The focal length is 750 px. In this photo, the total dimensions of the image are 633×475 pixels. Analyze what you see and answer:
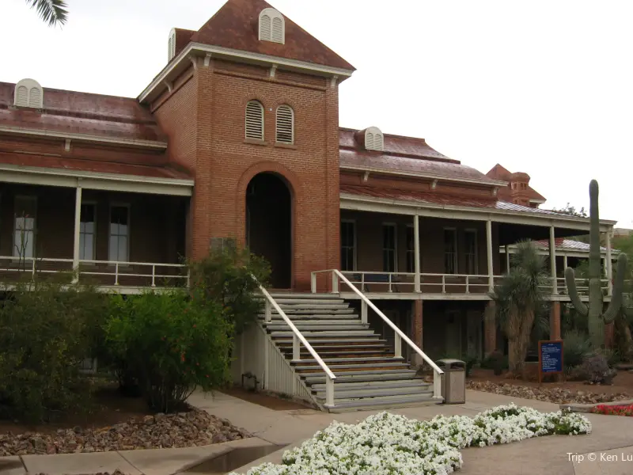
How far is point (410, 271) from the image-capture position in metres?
28.4

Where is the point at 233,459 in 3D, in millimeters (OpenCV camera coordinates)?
(-1154, 3098, 10437)

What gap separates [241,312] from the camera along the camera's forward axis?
18365 millimetres

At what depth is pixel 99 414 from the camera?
1348 cm

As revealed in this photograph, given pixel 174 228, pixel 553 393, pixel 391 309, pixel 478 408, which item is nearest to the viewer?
pixel 478 408

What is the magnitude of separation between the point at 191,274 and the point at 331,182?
21.4ft

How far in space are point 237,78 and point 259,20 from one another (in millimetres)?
2156

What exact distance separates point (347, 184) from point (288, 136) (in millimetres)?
4990

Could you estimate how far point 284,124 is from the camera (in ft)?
76.6

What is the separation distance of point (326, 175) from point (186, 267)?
21.1 ft

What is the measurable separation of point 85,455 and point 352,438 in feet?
12.3

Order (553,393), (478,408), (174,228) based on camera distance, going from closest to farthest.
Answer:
(478,408), (553,393), (174,228)

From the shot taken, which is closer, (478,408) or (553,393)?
(478,408)

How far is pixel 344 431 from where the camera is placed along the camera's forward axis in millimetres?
10984

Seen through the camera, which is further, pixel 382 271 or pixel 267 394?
pixel 382 271

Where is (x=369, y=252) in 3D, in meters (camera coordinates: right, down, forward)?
(1.91, 0.56, 27.30)

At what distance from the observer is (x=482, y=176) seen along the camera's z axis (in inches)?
1236

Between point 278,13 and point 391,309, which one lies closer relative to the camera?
point 278,13

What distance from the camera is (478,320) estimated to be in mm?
29801

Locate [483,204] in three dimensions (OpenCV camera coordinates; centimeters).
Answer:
(670, -131, 3009)

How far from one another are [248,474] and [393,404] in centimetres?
764

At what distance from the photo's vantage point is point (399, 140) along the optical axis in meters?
32.5

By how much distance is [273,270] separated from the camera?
81.3ft
